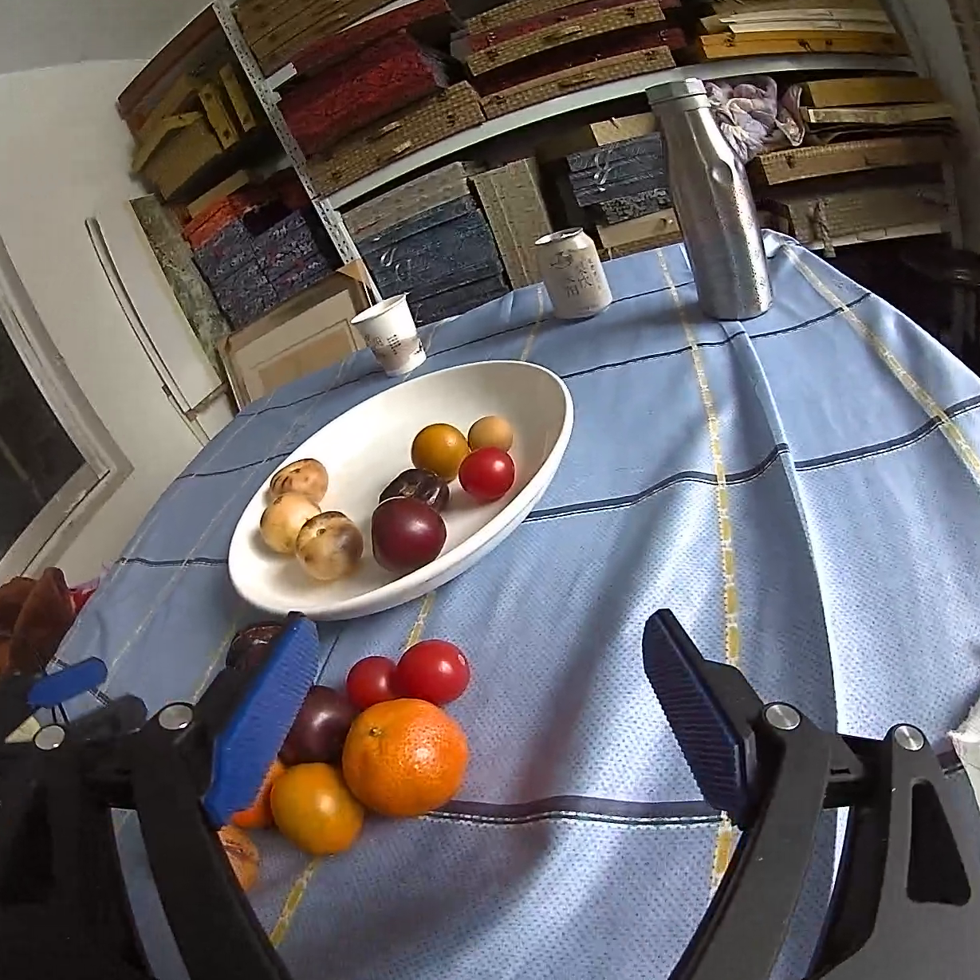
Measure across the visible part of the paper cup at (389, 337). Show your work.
True span ≈ 6.2 cm
Endpoints: (366, 345), (416, 329)
Apparent span = √((416 - 366)² + (345 - 329)²) = 52 px
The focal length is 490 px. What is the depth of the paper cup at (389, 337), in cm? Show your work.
Depth = focal length · true span / apparent span = 490 · 6.2 / 52 = 58.4 cm
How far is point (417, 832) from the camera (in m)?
0.154
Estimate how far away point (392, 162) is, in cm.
112.9
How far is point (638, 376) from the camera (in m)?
0.349
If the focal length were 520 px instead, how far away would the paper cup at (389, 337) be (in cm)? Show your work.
Depth = focal length · true span / apparent span = 520 · 6.2 / 52 = 62.0 cm
